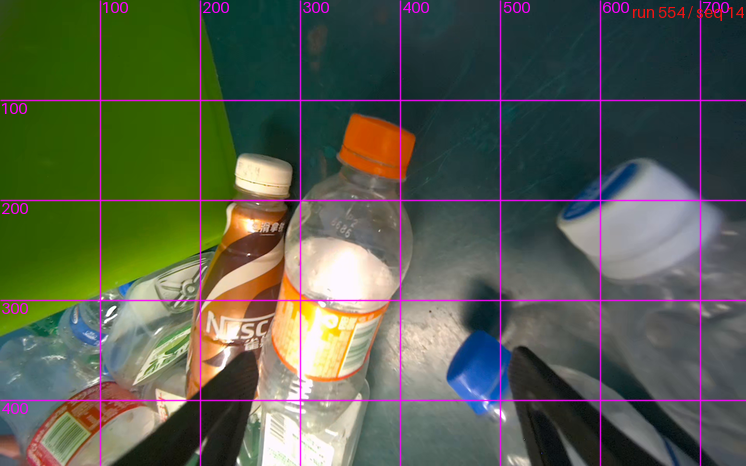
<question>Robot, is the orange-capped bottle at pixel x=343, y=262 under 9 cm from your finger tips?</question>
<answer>yes</answer>
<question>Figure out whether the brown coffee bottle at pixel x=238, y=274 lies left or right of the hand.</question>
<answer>Left!</answer>
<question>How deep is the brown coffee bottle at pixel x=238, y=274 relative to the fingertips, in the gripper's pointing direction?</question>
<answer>Roughly 6.4 cm ahead of the tips.</answer>
